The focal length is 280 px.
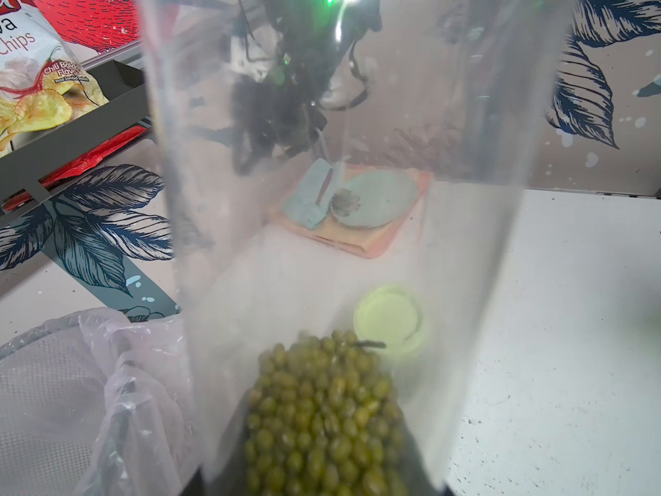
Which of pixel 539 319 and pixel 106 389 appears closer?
pixel 106 389

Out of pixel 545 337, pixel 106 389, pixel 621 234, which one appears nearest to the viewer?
pixel 106 389

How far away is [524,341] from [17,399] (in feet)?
1.764

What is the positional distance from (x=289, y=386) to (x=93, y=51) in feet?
2.047

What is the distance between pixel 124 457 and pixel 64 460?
22.8 centimetres

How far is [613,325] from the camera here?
0.367 metres

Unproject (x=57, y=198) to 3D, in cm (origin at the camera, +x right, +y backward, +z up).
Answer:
(-45.7, -42.7, 7.7)

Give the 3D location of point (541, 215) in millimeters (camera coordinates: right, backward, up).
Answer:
(359, -509, 53)

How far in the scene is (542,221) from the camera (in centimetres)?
49.9

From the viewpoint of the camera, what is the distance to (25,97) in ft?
1.000

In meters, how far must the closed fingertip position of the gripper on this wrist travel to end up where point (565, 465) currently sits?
0.340

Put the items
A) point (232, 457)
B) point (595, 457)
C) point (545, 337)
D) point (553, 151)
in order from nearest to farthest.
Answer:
point (232, 457) < point (595, 457) < point (545, 337) < point (553, 151)

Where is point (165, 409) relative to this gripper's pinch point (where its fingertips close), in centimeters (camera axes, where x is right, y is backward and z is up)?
(-9.7, -7.3, -4.6)

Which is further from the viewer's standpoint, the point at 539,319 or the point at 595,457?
the point at 539,319

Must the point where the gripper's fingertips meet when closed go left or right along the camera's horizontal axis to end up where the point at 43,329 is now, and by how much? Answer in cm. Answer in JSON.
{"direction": "left", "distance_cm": 23.0}

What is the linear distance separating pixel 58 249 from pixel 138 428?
1.582 feet

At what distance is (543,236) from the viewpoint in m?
0.478

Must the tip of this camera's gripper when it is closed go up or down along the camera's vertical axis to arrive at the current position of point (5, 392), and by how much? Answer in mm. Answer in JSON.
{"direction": "down", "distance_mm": 66}

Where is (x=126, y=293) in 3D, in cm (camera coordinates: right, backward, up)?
(-41.8, -53.8, -8.7)

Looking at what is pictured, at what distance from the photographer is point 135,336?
0.181m

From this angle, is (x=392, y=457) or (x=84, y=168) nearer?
(x=392, y=457)

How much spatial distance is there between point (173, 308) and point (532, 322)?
66.9cm

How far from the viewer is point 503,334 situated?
15.35 inches

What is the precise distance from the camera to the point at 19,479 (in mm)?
229

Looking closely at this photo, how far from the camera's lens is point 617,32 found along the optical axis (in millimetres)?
433

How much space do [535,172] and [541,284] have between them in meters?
0.295

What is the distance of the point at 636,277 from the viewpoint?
1.308 ft
